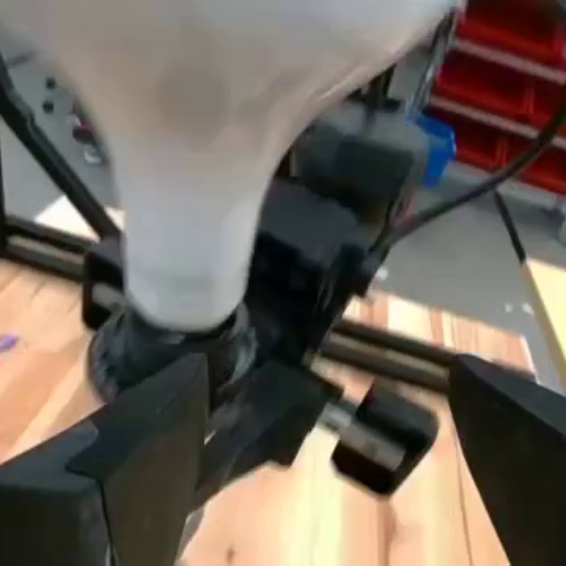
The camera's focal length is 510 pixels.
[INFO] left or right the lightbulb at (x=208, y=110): Left.
